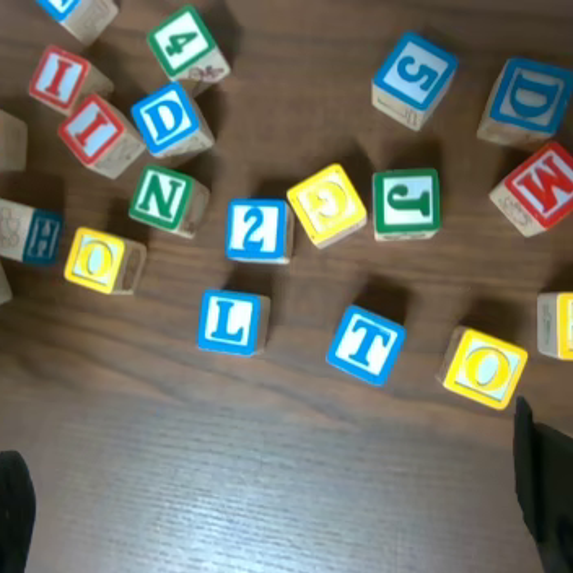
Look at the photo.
> For the blue-lettered cube located at [370, 336] to end up at the yellow block located at [98, 249], does it shift right or left?
left
> Is the blue-lettered cube located at [370, 336] narrow enough for gripper fingers that max out at 18 millimeters? (Y/N)
N
> Assuming the blue-lettered cube located at [370, 336] stays put, should the yellow block located at [98, 249] be carried down or up in the picture to reach it?
down
